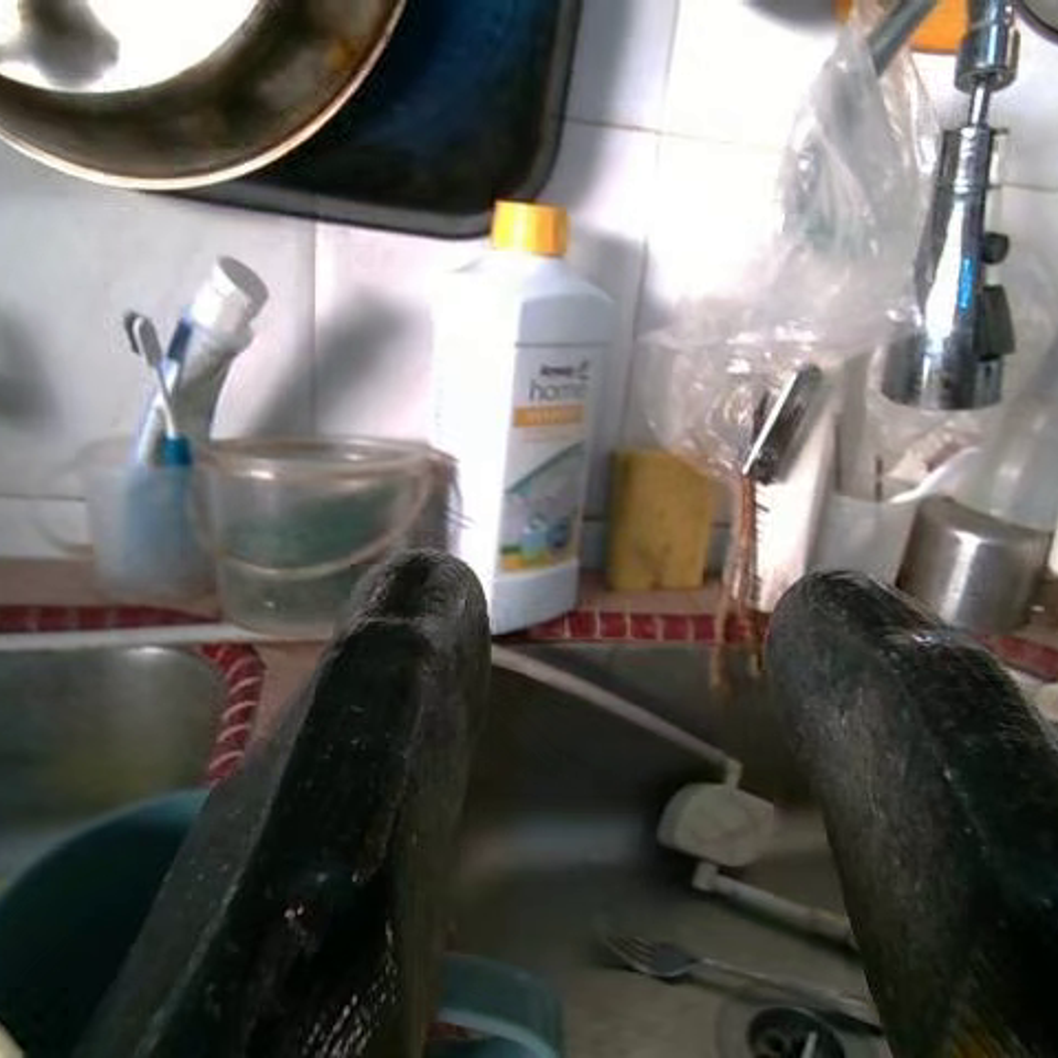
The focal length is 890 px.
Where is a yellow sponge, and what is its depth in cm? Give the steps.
Position in the image: (662, 497)
Opposite edges: (657, 587), (665, 453)
Apparent span = √((665 - 657)² + (587 - 453)²) = 134 px
Real span ≈ 9.0 cm
Distance from the camera = focal length · real span / apparent span = 890 · 9.0 / 134 = 59.8 cm
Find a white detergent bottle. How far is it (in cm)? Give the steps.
Position in the image: (525, 329)
Opposite edges: (513, 629), (528, 204)
Apparent span = √((528 - 513)² + (629 - 204)²) = 425 px
Real span ≈ 22.8 cm
Distance from the camera = focal length · real span / apparent span = 890 · 22.8 / 425 = 47.7 cm
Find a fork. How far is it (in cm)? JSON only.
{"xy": [662, 959], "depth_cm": 49.8}
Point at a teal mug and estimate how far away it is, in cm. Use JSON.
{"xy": [45, 948], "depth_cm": 18.7}
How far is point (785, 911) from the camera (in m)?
0.533
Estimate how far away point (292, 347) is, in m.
0.520
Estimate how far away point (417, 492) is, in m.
0.451
